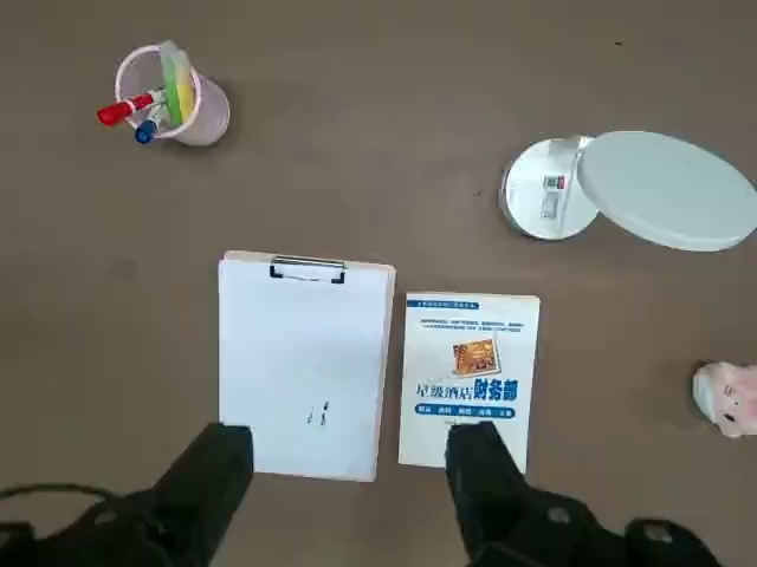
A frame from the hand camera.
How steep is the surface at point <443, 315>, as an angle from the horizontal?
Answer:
1 degree
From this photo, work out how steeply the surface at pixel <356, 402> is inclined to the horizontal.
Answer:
2 degrees
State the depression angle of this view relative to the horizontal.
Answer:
81 degrees
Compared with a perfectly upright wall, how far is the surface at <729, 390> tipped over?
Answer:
38 degrees
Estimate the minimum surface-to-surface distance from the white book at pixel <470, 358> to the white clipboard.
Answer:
1.8 cm
